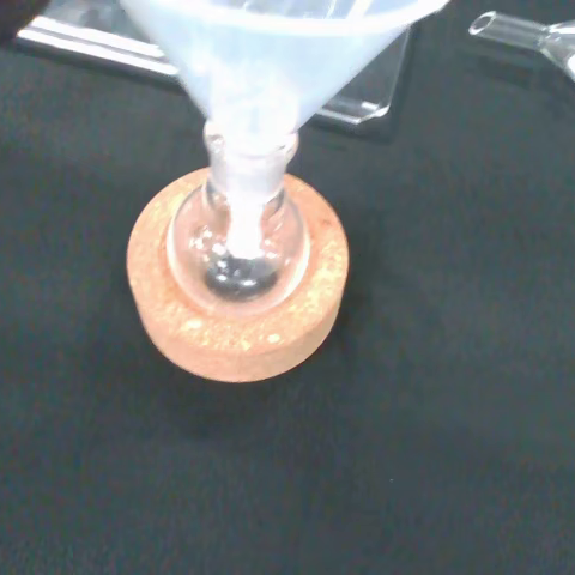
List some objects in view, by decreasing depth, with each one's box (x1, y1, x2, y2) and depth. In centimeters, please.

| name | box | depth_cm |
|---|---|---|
| clear plastic tray | [17, 0, 410, 128] | 33.5 |
| round-bottom glass flask | [167, 123, 309, 316] | 23.9 |

